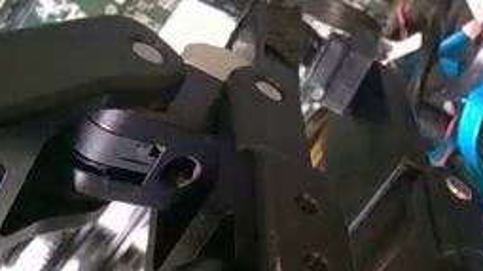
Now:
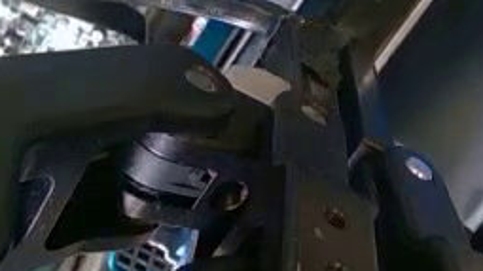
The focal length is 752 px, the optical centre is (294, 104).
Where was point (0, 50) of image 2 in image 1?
hidden
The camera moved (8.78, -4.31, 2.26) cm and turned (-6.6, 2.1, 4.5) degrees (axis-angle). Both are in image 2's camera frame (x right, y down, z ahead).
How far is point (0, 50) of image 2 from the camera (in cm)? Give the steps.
In image 1: hidden, so can't triangulate
Depth by eye: about 30.3 cm
